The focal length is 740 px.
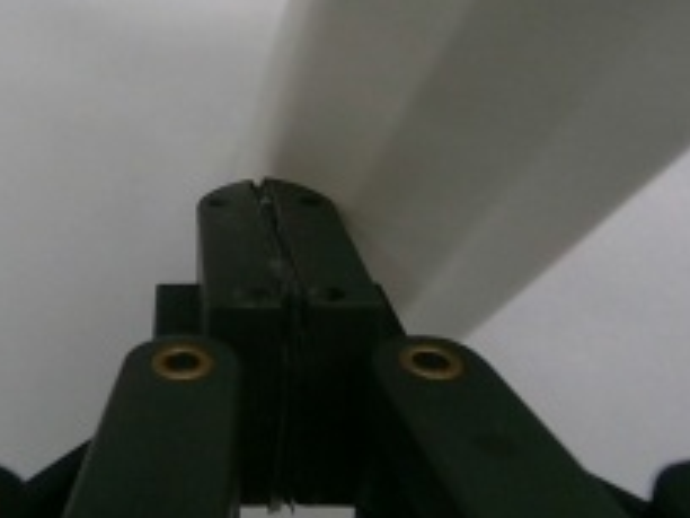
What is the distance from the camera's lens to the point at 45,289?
0.452 feet

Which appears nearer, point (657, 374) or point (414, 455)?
point (414, 455)

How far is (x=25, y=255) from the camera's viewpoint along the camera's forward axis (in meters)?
0.14

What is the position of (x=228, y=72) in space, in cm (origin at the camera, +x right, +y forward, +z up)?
(-2.8, 17.2, 4.4)

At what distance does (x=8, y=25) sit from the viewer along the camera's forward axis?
161 millimetres

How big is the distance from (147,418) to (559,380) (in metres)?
0.11

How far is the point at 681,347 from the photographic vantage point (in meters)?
0.17

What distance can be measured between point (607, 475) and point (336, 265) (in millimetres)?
91

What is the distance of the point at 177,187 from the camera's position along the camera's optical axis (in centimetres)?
15.5

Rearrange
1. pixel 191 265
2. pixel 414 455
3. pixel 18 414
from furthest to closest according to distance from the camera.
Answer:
pixel 191 265 > pixel 18 414 > pixel 414 455

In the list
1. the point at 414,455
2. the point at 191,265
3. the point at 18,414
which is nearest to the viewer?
the point at 414,455

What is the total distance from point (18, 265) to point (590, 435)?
117 millimetres

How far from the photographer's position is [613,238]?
18.0 centimetres

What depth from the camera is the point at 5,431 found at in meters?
0.12

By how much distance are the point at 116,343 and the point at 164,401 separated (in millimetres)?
77

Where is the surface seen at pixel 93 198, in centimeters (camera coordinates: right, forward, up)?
(-5.3, 14.9, 1.3)

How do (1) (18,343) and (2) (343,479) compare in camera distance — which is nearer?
(2) (343,479)

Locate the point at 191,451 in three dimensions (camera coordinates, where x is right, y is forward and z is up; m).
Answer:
(-0.013, 0.060, -0.016)

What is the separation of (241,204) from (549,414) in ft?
0.26

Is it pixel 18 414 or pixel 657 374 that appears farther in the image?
pixel 657 374

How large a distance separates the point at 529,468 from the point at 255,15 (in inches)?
5.78

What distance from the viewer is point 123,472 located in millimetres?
57

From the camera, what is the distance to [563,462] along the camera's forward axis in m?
0.06
